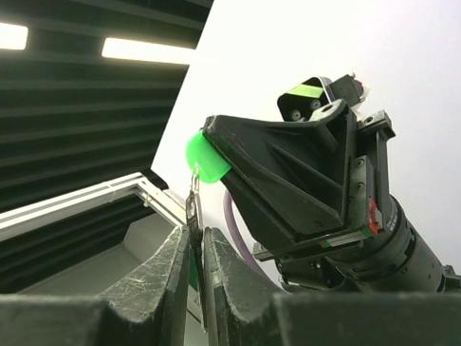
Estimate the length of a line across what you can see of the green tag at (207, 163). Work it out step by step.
Actual size ≈ 2.4 cm
Edge pixels: (189, 141), (220, 179)
Apparent size = √((220 − 189)² + (179 − 141)²) = 49 px
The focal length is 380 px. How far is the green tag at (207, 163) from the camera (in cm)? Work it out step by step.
Distance = focal length × actual size / apparent size = 380 × 2.4 / 49 = 18.6 cm
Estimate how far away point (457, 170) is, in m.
0.527
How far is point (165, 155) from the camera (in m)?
0.839
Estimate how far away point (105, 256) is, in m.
3.819
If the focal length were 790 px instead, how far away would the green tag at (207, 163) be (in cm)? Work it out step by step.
Distance = focal length × actual size / apparent size = 790 × 2.4 / 49 = 38.7 cm
